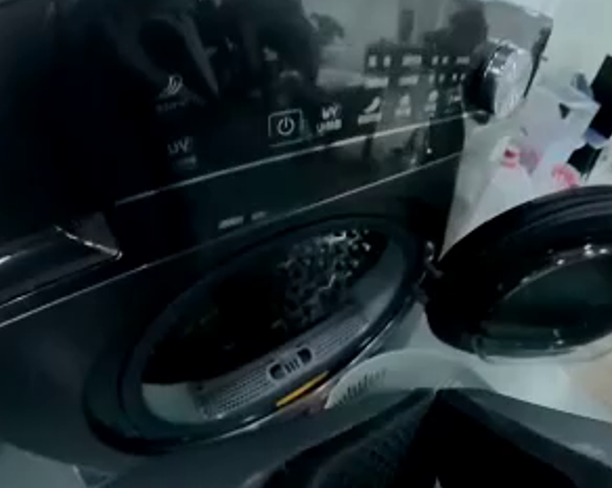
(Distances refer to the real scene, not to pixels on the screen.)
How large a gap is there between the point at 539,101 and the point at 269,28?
1553 mm

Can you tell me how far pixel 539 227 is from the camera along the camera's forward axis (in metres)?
0.310

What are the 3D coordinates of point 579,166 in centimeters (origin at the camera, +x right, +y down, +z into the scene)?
(212.2, -64.5, 184.6)

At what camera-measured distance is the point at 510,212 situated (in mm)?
339

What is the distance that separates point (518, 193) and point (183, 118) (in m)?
1.006

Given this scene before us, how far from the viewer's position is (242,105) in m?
0.146

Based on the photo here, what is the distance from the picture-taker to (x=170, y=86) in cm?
12.7

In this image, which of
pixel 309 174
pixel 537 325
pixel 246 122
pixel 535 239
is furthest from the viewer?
pixel 537 325

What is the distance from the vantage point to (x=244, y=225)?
0.638ft

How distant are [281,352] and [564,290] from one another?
0.489 metres

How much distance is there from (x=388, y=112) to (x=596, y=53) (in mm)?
3319

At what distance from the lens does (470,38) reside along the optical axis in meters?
0.176

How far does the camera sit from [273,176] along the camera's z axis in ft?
0.596

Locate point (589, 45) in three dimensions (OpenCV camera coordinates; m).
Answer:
(2.200, -1.739, 1.639)

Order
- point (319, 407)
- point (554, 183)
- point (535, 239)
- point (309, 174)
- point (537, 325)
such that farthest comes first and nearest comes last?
1. point (554, 183)
2. point (319, 407)
3. point (537, 325)
4. point (535, 239)
5. point (309, 174)

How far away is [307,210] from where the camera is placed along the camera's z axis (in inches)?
8.42

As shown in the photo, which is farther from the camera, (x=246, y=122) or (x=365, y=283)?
(x=365, y=283)

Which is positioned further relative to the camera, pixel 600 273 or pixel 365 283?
pixel 365 283

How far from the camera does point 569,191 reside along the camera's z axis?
0.294 meters

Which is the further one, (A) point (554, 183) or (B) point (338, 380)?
(A) point (554, 183)

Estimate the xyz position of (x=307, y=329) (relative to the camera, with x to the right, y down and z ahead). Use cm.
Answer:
(-0.2, 14.9, 55.9)

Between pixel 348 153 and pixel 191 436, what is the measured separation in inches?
17.58

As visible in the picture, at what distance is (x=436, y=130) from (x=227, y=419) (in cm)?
49.3
